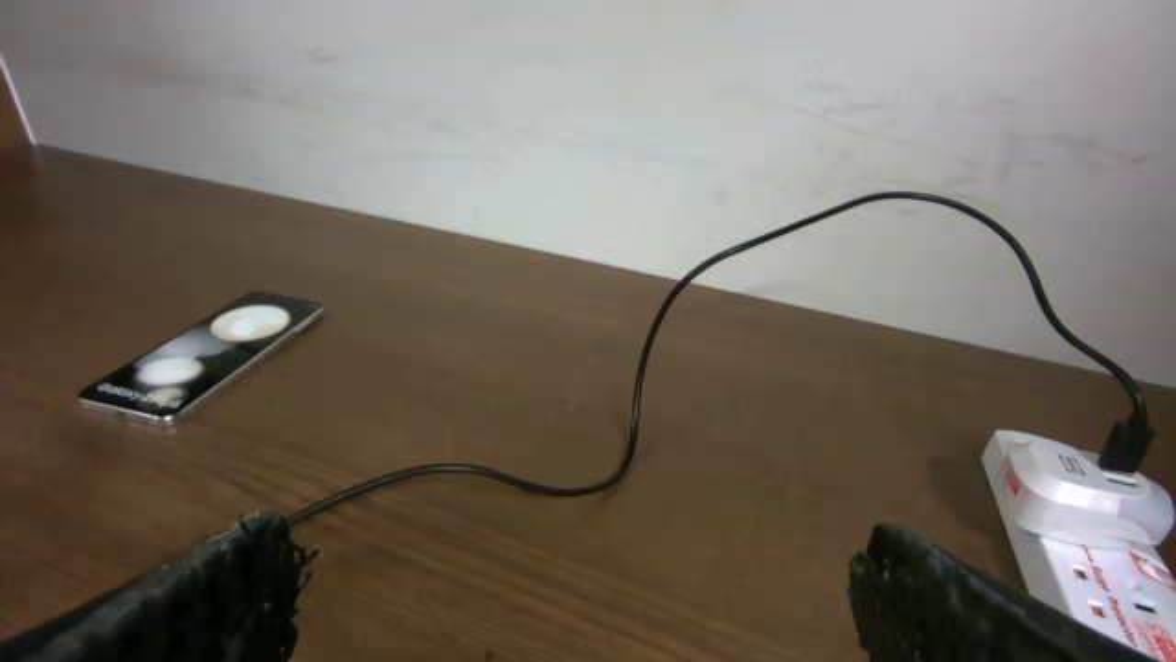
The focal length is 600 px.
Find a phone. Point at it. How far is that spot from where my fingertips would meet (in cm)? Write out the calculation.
Where the fingertips would meet: pixel (581, 548), depth ≈ 9.5 cm
Phone: pixel (160, 385), depth ≈ 39.1 cm
Forward = object depth − fingertip depth = 39.1 − 9.5 = 29.6 cm
Right of the fingertips ≈ -27.9 cm
Down from the fingertips ≈ 0.2 cm
Distance = √(forward² + right² + down²) = √(29.6² + (-27.9)² + 0.2²) = 40.7 cm
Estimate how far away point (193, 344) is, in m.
0.43
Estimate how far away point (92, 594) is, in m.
0.26
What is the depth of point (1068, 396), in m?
0.51
